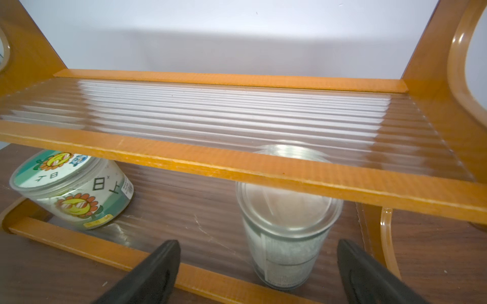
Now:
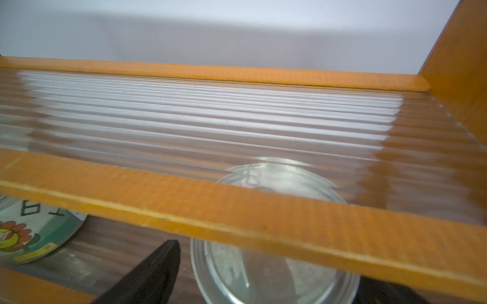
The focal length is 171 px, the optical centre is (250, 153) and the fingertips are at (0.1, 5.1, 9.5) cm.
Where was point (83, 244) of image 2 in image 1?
[132, 217]
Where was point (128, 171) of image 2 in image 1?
[195, 146]
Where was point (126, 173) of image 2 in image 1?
[194, 147]
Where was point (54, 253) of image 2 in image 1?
[110, 224]
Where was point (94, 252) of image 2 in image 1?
[140, 223]
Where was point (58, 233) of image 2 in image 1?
[114, 207]
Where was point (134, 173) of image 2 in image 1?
[199, 147]
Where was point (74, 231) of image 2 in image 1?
[124, 207]
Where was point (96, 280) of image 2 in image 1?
[143, 243]
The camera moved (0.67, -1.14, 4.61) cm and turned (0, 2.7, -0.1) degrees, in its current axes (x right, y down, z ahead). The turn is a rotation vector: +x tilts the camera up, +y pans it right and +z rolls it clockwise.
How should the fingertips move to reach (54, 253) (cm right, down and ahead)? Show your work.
Same point in image 1: (110, 224)
Lens distortion: small
With the camera's turn undone = (110, 224) rotated by (0, -2.7, 0.1) degrees = (96, 227)
Parallax in x = 96 - 54 = 42 px
Pixels from centre = 96 - 250 = -154 px
Depth = (focal length · move right - pixels from centre · move ahead) / parallax = (171 · 0.67 - (-154) · 4.61) / 42 = (114.57 - (-709.94)) / 42 = 824.51 / 42 = 19.6 cm
Right of the camera ≈ -22.7 cm
Down from the camera ≈ 10.8 cm
Offset = (right, down, depth) - fingertips = (-22.7, 10.8, 19.6) - (0.1, 5.1, 9.5) = (-22.8, 5.7, 10.1) cm
If I closed now, would that point be between the fingertips? no
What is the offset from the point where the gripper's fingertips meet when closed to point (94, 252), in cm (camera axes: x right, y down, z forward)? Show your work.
Same point in image 1: (140, 223)
Lens distortion: small
With the camera's turn undone = (140, 223) rotated by (0, -2.7, 0.1) degrees = (128, 225)
Parallax in x = 128 - 94 = 34 px
Pixels from centre = 128 - 250 = -122 px
Depth = (focal length · move right - pixels from centre · move ahead) / parallax = (171 · 0.67 - (-122) · 4.61) / 34 = (114.57 - (-562.42)) / 34 = 676.99 / 34 = 19.9 cm
Right of the camera ≈ -18.3 cm
Down from the camera ≈ 10.8 cm
Offset = (right, down, depth) - fingertips = (-18.3, 10.8, 19.9) - (0.1, 5.1, 9.5) = (-18.4, 5.7, 10.4) cm
If I closed now, would that point be between the fingertips? no
